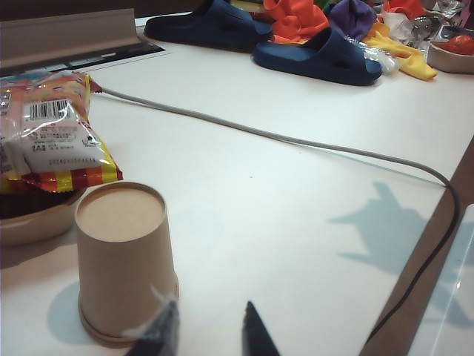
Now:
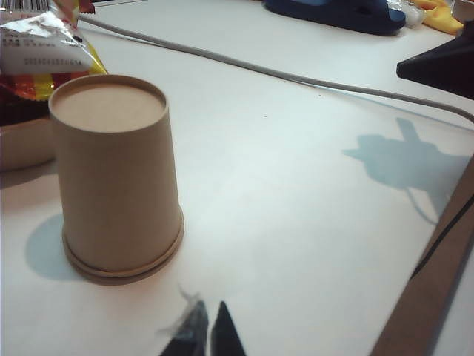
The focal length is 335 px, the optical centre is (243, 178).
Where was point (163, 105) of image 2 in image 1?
[162, 207]
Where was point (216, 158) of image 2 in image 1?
[208, 222]
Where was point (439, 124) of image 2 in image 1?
[407, 178]
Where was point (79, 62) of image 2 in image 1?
[93, 159]
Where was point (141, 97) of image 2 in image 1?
[145, 200]
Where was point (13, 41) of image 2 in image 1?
[40, 146]
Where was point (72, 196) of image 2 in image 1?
[90, 282]
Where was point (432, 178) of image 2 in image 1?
[396, 234]
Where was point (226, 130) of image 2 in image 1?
[216, 193]
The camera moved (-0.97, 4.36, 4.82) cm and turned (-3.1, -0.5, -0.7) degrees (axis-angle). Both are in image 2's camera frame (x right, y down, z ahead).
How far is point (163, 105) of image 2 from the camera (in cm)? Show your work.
Match in image 1: (162, 207)
Lens distortion: small
With the camera's turn undone = (162, 207) rotated by (3.1, 0.5, 0.7) degrees = (165, 188)
Disparity in y = 188 - 105 = 83 px
Pixels from centre = 188 - 178 = 10 px
Depth = (focal length × move down - pixels from centre × move ahead) / disparity = (335 × 4.36 - 10 × 4.82) / 83 = (1460.6 - 48.2) / 83 = 1412.4 / 83 = 17.0 cm
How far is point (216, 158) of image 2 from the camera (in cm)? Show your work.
Match in image 1: (208, 222)
Lens distortion: small
With the camera's turn undone = (208, 222) rotated by (3.1, 0.5, 0.7) degrees = (211, 203)
Disparity in y = 203 - 158 = 45 px
Pixels from centre = 203 - 178 = 25 px
Depth = (focal length × move down - pixels from centre × move ahead) / disparity = (335 × 4.36 - 25 × 4.82) / 45 = (1460.6 - 120.5) / 45 = 1340.1 / 45 = 29.8 cm
